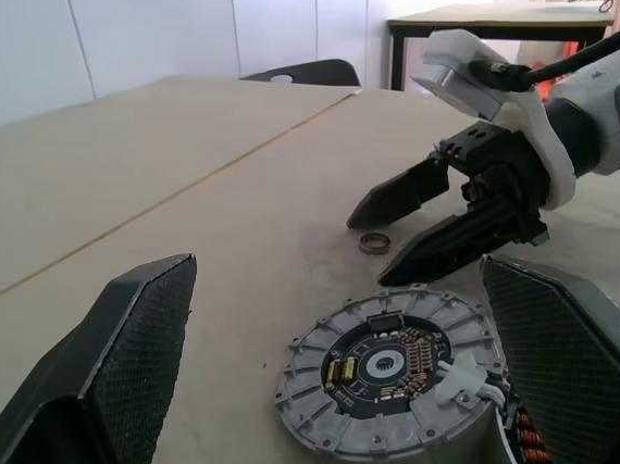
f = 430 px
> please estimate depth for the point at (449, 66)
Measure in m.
0.200
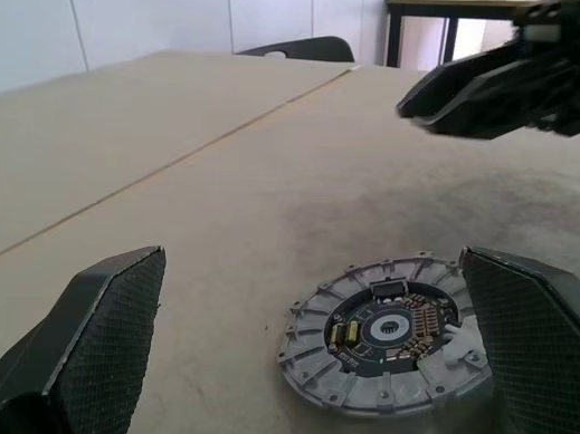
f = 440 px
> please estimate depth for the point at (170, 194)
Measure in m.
0.326
